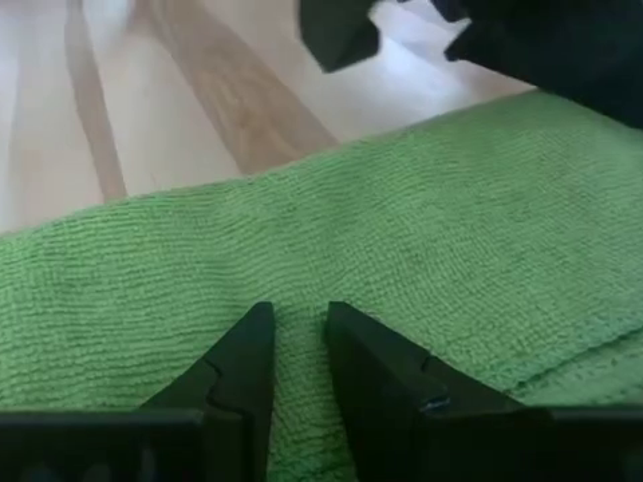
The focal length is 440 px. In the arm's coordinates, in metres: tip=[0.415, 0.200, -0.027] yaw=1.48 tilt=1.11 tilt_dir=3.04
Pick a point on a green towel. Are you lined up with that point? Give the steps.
Green towel: pixel (366, 255)
Spot straight below the gripper: (300, 317)
Error right in the picture ≈ 0.018 m
Error up in the picture ≈ 0.016 m
Picture right, in the arm's axes = (cos(yaw), sin(yaw)) = (cos(1.48), sin(1.48)) = (0.091, 0.996)
Picture up, in the arm's axes = (-sin(yaw), cos(yaw)) = (-0.996, 0.091)
Move = error right * picture right + error up * picture up = 0.018 * (0.091, 0.996) + 0.016 * (-0.996, 0.091) = (-0.014, 0.019) m
Goal = tip + move = (0.415, 0.200) + (-0.014, 0.019) = (0.401, 0.219) m
Distance to move = sqrt((-0.014)^2 + 0.019^2) = 0.024 m
Lined up (within 0.02 m)? 0.024 >= 0.02, so no
